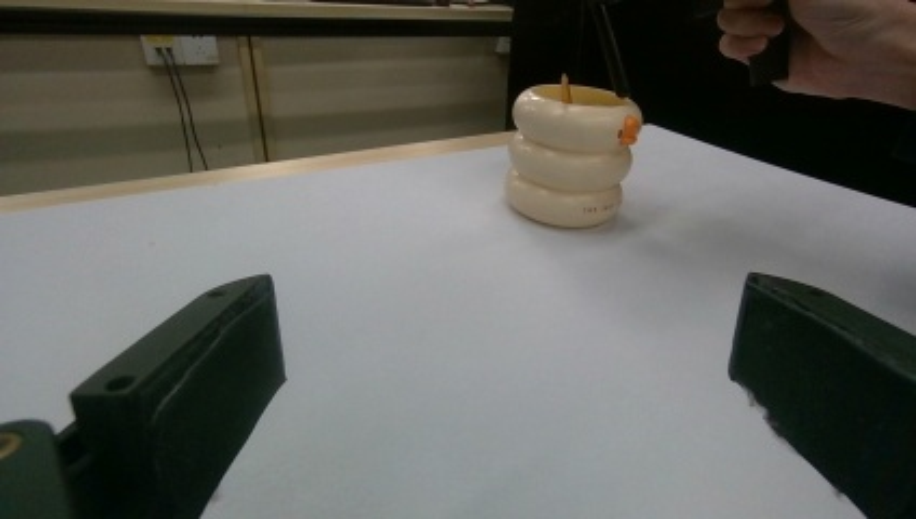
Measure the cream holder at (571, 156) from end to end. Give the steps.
Real size ≈ 9.3 cm
Edge pixels: (510, 149), (628, 162)
Size in pixels = √((628 - 510)² + (162 - 149)²) = 119 px
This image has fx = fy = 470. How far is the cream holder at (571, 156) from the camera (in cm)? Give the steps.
Distance = focal length × real size / size in pixels = 470 × 9.3 / 119 = 36.7 cm
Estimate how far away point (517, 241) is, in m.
0.367
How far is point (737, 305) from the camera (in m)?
0.311
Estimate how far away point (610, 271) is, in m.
0.339
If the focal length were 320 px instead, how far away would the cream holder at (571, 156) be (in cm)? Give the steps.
Distance = focal length × real size / size in pixels = 320 × 9.3 / 119 = 25.0 cm
